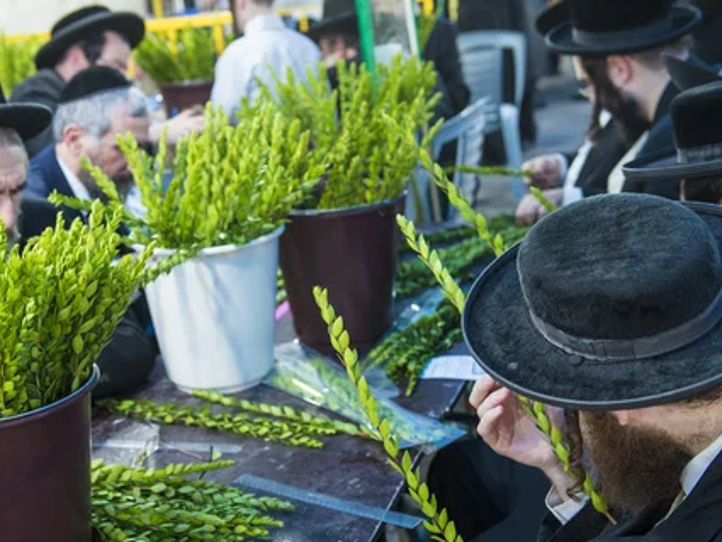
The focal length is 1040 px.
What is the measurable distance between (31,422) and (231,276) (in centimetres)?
71

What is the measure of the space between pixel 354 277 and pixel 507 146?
4.76 m

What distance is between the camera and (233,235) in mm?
2141

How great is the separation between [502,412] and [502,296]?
30 cm

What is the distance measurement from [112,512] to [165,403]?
54 cm

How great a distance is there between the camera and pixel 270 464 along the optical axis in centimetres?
201

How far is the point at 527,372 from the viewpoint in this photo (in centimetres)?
140

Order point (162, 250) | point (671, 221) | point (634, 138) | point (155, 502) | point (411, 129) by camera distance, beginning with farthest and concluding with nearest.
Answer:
point (634, 138)
point (411, 129)
point (162, 250)
point (155, 502)
point (671, 221)

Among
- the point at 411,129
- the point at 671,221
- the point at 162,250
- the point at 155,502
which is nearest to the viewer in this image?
the point at 671,221

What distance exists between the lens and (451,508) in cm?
292

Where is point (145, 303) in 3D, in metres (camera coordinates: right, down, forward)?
(-0.70, 0.11, 3.36)

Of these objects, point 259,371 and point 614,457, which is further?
point 259,371

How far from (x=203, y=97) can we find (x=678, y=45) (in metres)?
3.00

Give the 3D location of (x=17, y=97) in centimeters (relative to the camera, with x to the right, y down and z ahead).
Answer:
(-176, -89, 532)

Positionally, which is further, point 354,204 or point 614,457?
point 354,204

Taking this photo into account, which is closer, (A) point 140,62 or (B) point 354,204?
(B) point 354,204

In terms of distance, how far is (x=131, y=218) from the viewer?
6.90 feet

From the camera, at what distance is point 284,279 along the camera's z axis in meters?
2.51

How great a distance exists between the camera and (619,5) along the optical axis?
12.6 ft

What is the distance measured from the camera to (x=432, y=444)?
6.79 ft

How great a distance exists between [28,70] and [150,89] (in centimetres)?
80

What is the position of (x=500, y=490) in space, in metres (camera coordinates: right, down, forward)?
(0.40, 0.62, 2.92)

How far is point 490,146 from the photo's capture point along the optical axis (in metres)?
7.17
